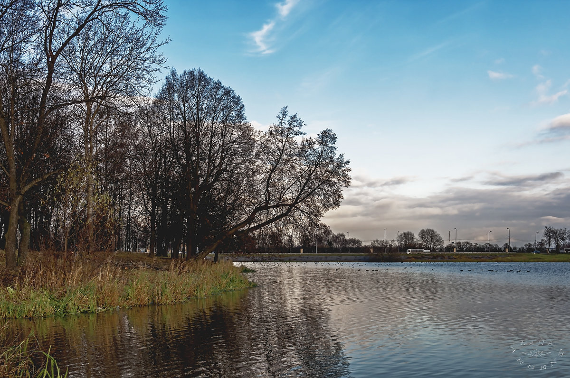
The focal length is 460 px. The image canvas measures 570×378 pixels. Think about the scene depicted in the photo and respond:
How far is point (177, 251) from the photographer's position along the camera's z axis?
144ft

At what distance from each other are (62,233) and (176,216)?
887 inches

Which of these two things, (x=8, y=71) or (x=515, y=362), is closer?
(x=515, y=362)

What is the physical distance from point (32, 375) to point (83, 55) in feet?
79.5

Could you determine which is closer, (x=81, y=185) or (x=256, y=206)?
(x=81, y=185)

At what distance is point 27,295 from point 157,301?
19.7 feet

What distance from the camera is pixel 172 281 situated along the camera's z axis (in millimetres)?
23734

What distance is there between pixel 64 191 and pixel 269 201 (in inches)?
632

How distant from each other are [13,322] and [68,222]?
4.87 m

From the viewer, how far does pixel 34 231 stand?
126 feet

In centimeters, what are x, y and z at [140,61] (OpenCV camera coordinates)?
(-780, -689, 2470)

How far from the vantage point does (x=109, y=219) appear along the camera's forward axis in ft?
63.4

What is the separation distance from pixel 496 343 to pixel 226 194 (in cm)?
2823

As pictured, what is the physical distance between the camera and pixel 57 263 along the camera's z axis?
1855 centimetres

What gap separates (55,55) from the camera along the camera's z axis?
2250 cm

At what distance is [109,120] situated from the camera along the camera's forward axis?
116 feet

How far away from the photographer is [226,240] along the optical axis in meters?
38.1

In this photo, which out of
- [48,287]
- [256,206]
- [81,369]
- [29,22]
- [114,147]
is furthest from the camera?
[256,206]

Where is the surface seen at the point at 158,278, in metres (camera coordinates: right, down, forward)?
(-6.53, 4.63, 23.64)

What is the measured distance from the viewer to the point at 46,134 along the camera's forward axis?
94.4 ft

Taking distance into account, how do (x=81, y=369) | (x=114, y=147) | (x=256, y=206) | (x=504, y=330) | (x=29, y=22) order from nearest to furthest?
(x=81, y=369) → (x=504, y=330) → (x=29, y=22) → (x=114, y=147) → (x=256, y=206)

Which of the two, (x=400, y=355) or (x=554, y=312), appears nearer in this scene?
(x=400, y=355)

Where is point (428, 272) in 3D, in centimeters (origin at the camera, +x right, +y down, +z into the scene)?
(1686, 984, 5372)
